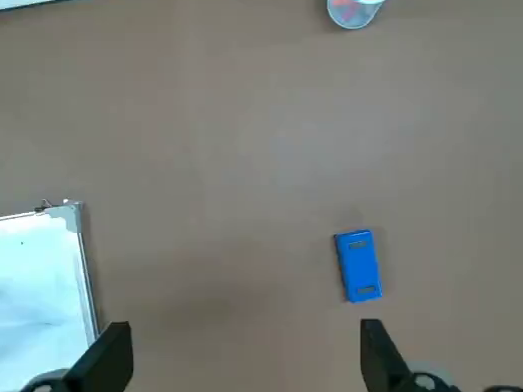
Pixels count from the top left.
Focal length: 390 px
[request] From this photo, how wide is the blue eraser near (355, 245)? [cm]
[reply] 5.6cm
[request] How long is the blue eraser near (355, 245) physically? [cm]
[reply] 11.2cm
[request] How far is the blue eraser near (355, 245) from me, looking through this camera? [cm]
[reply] 60.0cm
